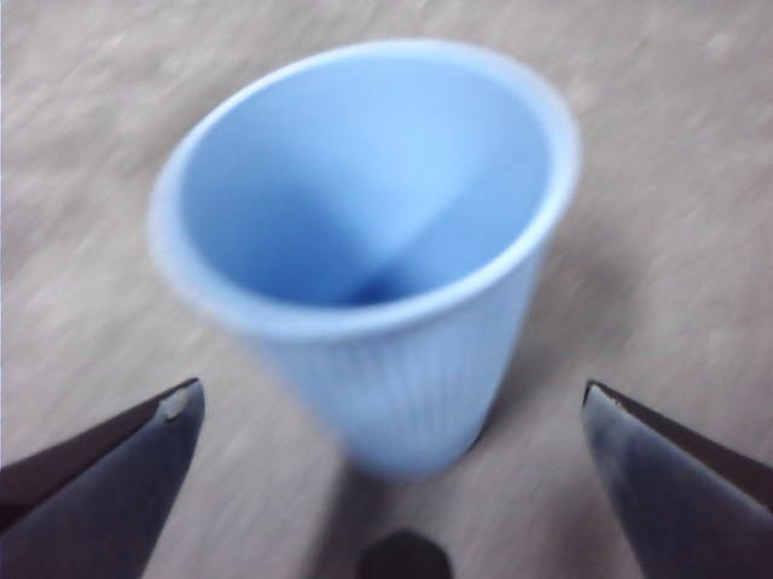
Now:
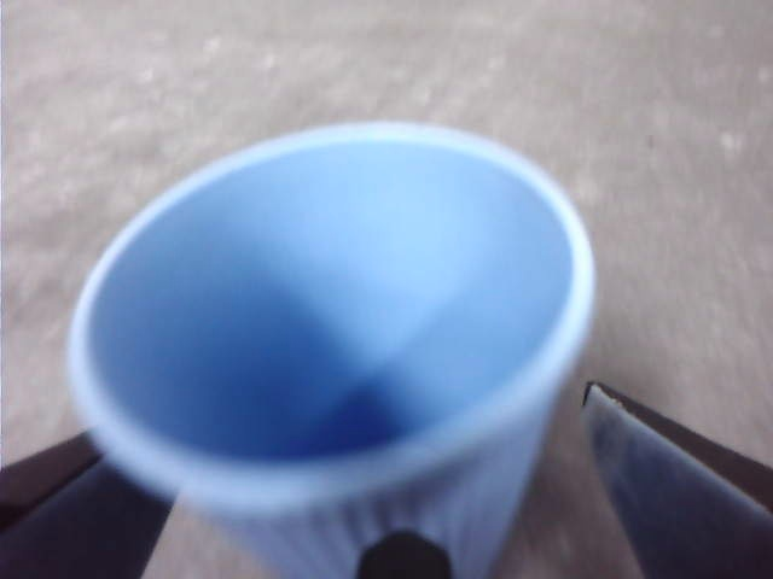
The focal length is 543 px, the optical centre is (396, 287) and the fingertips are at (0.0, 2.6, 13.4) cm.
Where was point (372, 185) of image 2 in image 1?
[383, 98]
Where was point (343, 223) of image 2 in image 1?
[357, 133]
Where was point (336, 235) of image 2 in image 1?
[351, 144]
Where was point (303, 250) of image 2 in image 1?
[324, 158]
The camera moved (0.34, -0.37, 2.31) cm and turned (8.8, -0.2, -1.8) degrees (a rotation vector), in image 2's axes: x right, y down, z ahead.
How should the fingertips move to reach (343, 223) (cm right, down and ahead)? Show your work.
In image 1: (357, 133)
Lens distortion: small
Without the rotation = (357, 133) rotated by (-8.8, 0.2, 1.8) degrees = (363, 219)
Parallax in x = 363 - 343 = 20 px
Pixels from centre = 363 - 396 = -33 px
Depth = (focal length * move right - pixels from centre * move ahead) / parallax = (543 * 0.34 - (-33) * 2.31) / 20 = (184.62 - (-76.23)) / 20 = 260.85 / 20 = 13.0 cm
Right of the camera = (x - centre x) * depth / focal length = (343 - 396) * 13.0 / 543 = -1.3 cm
Down from the camera = (y - centre y) * depth / focal length = (223 - 287) * 13.0 / 543 = -1.5 cm
Offset = (right, down, depth) - fingertips = (-1.3, -1.5, 13.0) - (0.0, 2.6, 13.4) = (-1.3, -4.1, -0.4) cm
Is that point where the fingertips would close? no
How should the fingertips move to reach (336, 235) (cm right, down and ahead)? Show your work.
In image 1: (351, 144)
Lens distortion: small
Without the rotation = (351, 144) rotated by (-8.8, 0.2, 1.8) degrees = (357, 229)
Parallax in x = 357 - 336 = 21 px
Pixels from centre = 357 - 396 = -39 px
Depth = (focal length * move right - pixels from centre * move ahead) / parallax = (543 * 0.34 - (-39) * 2.31) / 21 = (184.62 - (-90.09)) / 21 = 274.71 / 21 = 13.1 cm
Right of the camera = (x - centre x) * depth / focal length = (336 - 396) * 13.1 / 543 = -1.4 cm
Down from the camera = (y - centre y) * depth / focal length = (235 - 287) * 13.1 / 543 = -1.3 cm
Offset = (right, down, depth) - fingertips = (-1.4, -1.3, 13.1) - (0.0, 2.6, 13.4) = (-1.4, -3.9, -0.3) cm
Is that point where the fingertips would close? no
